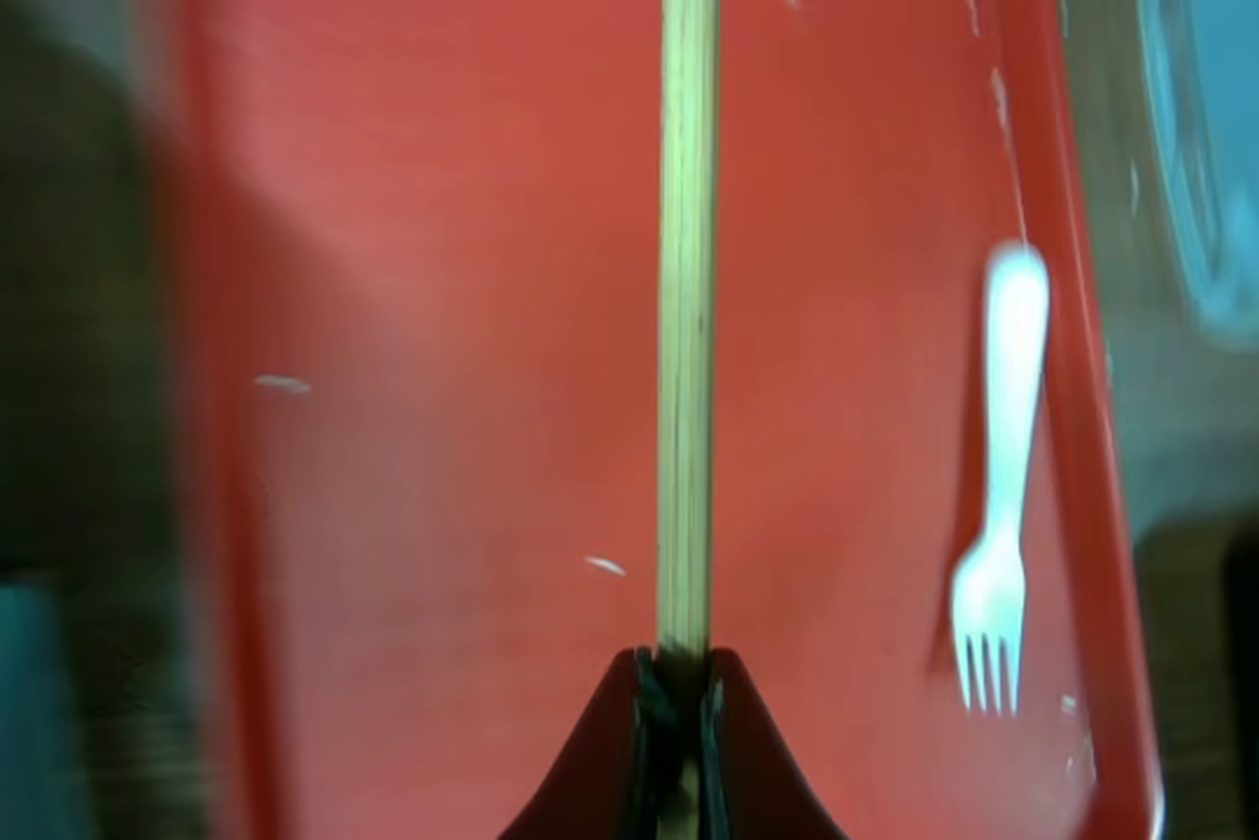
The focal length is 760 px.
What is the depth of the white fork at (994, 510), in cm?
27.7
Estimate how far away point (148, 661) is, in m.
0.237
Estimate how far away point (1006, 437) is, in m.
0.268
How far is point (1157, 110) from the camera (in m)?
0.293
